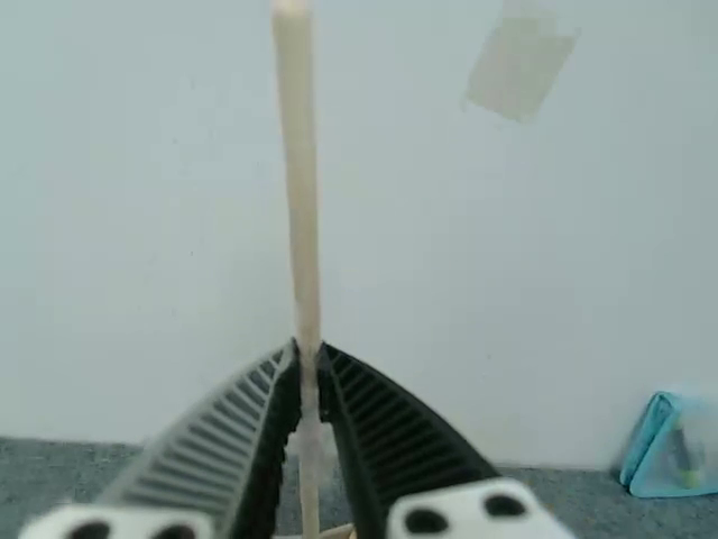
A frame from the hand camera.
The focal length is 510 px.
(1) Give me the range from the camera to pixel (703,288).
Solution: It's roughly 452 millimetres from the lens.
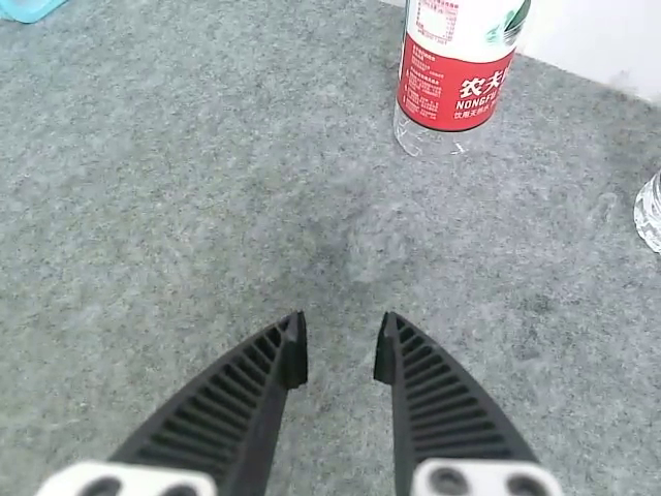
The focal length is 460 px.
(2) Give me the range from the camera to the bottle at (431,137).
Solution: It's roughly 287 millimetres from the lens.
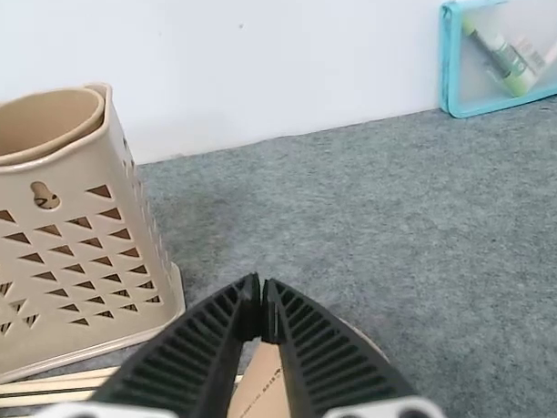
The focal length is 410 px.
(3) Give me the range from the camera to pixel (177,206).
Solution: It's roughly 422 millimetres from the lens.
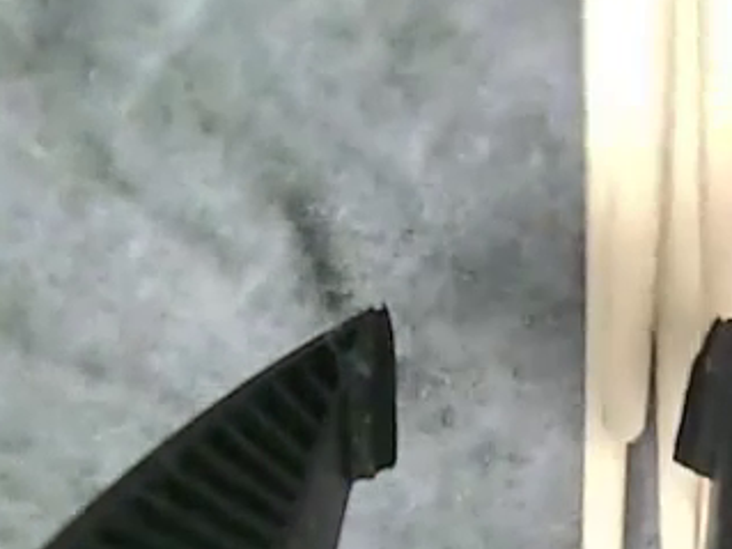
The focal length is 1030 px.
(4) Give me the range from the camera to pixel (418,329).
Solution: It's roughly 134 millimetres from the lens.
